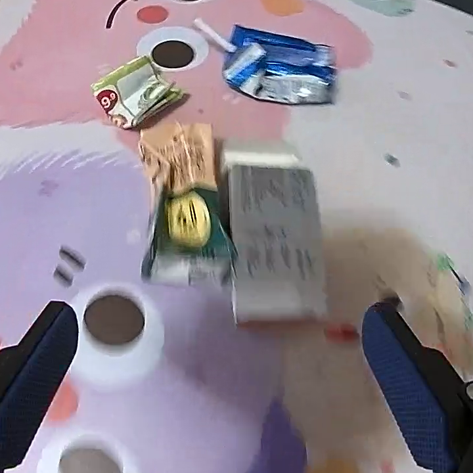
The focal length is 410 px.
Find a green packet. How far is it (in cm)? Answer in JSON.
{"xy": [188, 228], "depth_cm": 24.4}
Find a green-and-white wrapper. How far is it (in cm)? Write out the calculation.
Position in the image: (135, 94)
Endpoints: (106, 115), (161, 75)
Size in pixels = sqrt((161 - 106)^2 + (115 - 75)^2) = 68 px
Physical size: about 5.7 cm
Depth = focal length * physical size / size in pixels = 410 * 5.7 / 68 = 34.4 cm
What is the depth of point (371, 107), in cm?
35.5
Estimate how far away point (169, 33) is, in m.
0.380
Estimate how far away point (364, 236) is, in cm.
29.1
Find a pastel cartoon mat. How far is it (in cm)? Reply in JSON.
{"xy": [414, 123], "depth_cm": 35.2}
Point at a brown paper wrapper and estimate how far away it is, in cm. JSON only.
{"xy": [178, 150], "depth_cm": 26.8}
